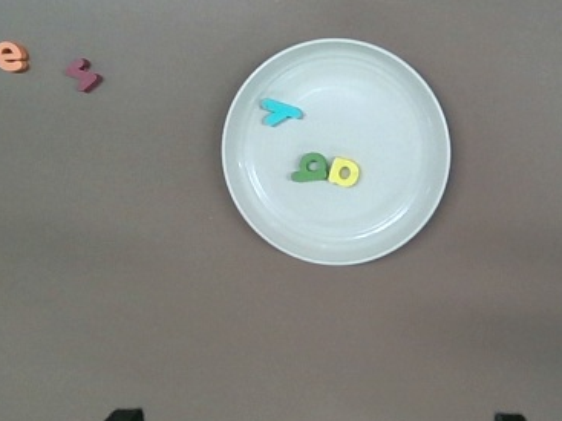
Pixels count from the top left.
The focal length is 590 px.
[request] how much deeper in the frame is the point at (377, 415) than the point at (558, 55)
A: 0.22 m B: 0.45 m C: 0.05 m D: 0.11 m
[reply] D: 0.11 m
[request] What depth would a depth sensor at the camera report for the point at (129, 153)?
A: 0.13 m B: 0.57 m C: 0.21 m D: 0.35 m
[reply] B: 0.57 m
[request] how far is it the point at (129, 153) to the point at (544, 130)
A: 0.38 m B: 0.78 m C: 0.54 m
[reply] A: 0.38 m
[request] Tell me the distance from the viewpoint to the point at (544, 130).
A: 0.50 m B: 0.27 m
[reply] A: 0.50 m
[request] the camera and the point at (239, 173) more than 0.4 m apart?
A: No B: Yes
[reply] B: Yes
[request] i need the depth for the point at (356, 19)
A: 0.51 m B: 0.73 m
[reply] A: 0.51 m
